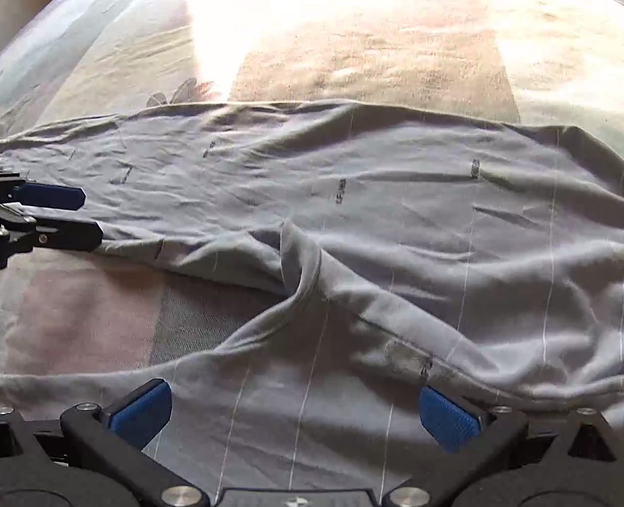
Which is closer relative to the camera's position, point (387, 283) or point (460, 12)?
point (387, 283)

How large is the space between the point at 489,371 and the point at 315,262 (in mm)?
101

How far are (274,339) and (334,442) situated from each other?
2.42 inches

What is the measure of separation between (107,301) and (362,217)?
0.619ft

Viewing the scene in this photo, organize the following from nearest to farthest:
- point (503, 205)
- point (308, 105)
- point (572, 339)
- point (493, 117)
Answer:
point (572, 339) < point (503, 205) < point (493, 117) < point (308, 105)

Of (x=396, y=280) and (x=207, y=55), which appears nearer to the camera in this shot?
(x=396, y=280)

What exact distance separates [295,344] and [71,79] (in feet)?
1.835

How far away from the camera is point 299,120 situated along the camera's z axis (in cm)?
28.1

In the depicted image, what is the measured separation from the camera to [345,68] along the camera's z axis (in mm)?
304

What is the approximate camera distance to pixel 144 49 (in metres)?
0.436

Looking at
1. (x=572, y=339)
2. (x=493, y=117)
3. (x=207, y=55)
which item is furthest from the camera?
(x=207, y=55)

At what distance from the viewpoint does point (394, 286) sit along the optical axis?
203 millimetres

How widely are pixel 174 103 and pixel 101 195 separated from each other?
0.382 feet

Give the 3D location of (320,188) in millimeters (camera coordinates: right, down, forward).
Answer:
(6, -42, 246)

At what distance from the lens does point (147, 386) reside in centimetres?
10.8

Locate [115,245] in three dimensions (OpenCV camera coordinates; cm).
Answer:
(-14.6, -0.9, 26.4)

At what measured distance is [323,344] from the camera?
18.8 centimetres

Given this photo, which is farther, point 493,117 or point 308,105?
point 308,105

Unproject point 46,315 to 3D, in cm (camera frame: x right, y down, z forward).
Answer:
(-22.2, 4.6, 26.6)

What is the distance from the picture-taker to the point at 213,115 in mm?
312

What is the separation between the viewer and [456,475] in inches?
2.37

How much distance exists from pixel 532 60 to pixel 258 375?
0.333 metres

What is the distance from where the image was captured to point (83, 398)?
0.213m
